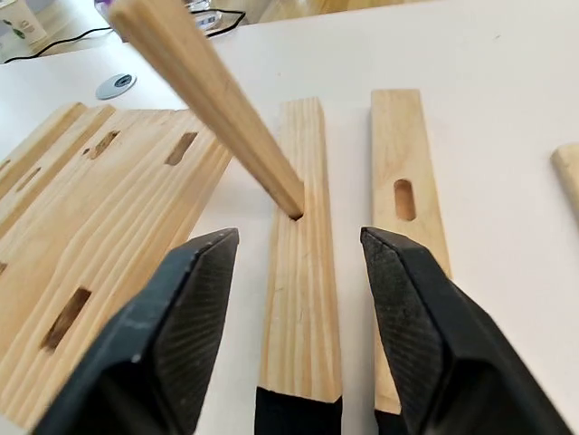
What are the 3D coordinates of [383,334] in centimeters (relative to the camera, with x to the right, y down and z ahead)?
(2.5, 3.2, 7.9)

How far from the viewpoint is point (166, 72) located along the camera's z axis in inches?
3.13

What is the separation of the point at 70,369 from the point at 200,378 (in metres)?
0.129

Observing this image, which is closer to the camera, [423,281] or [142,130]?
[423,281]

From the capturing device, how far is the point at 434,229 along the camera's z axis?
0.149 meters

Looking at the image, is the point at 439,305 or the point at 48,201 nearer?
the point at 439,305

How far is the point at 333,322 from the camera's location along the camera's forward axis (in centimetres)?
12.9

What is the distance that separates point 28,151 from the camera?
27.7 cm

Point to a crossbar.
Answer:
(208, 99)

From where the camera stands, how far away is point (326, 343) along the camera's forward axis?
12.3 centimetres

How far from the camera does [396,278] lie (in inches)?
2.75

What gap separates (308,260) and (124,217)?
0.461ft

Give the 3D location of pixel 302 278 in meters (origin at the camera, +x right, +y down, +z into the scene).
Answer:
(0.003, 0.028, 0.141)

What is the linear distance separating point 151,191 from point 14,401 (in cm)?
14.0

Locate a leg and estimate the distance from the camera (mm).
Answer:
[302,344], 124 mm

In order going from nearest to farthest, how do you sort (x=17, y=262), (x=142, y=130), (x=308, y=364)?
1. (x=308, y=364)
2. (x=17, y=262)
3. (x=142, y=130)

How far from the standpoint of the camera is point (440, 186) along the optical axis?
18.4cm

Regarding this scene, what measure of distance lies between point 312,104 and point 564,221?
0.187 metres

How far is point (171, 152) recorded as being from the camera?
0.229 m
